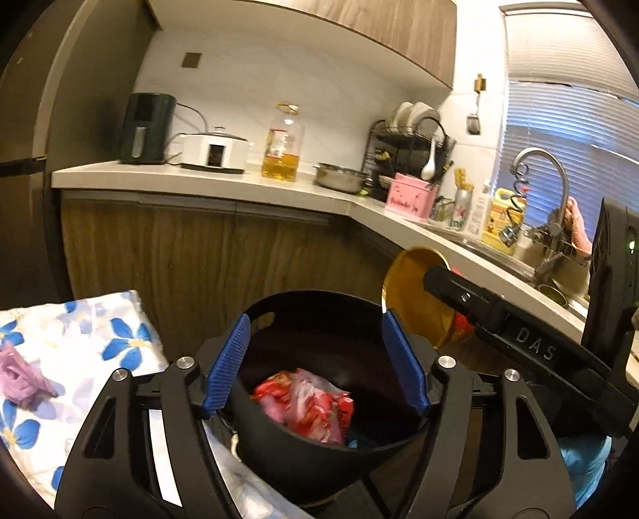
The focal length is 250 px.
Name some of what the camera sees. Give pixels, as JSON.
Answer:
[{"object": "floral cloth", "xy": [80, 351]}]

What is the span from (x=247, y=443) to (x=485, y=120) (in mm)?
1298

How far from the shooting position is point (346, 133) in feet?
3.983

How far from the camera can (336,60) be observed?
1009 millimetres

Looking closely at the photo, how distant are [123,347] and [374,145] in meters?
1.407

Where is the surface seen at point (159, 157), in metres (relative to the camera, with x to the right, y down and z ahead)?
(-0.639, -0.392, 0.783)

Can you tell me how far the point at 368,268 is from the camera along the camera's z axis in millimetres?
666

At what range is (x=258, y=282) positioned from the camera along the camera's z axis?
757 mm

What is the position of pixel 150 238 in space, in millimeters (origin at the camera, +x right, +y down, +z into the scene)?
(-476, -46, 579)

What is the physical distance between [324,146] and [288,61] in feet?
1.691

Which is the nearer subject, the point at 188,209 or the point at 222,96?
the point at 188,209

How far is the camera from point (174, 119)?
87.1 centimetres

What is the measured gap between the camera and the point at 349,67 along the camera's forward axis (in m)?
1.045

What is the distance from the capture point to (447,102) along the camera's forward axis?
0.979 metres

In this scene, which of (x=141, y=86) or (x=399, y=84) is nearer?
(x=141, y=86)

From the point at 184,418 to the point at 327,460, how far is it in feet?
0.421

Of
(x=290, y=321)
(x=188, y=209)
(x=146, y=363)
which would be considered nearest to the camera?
(x=146, y=363)

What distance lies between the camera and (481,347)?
12.74 inches
